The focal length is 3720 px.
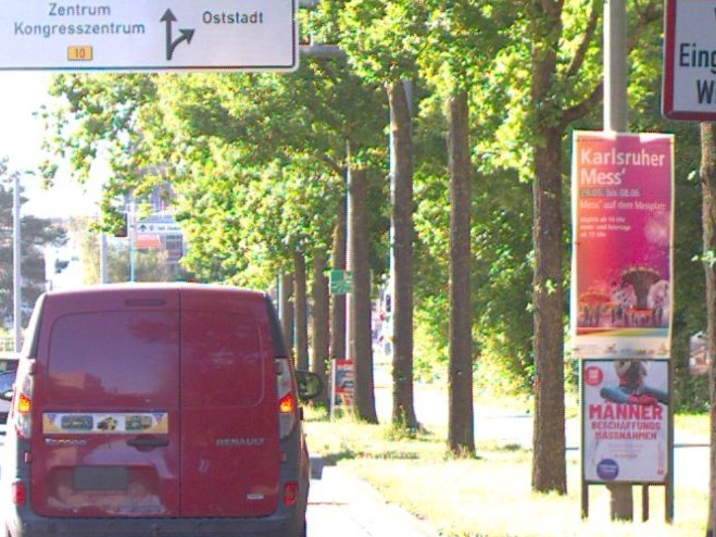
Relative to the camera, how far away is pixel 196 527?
66.9ft

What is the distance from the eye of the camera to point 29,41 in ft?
183

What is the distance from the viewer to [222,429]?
20470mm

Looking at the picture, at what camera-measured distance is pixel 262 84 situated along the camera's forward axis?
58.3 metres

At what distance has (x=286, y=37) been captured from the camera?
55889mm

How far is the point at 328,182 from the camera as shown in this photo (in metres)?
72.4

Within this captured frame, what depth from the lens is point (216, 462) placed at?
2044 cm

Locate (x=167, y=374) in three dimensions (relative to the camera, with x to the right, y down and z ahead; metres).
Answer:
(-1.04, 0.58, 20.43)

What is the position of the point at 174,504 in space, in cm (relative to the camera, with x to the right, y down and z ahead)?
(-101, 129, 2044)

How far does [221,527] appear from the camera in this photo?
20.4 metres

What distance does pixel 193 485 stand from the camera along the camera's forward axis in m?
20.4

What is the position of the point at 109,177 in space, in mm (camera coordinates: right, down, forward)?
(-5317, -1938, 79721)
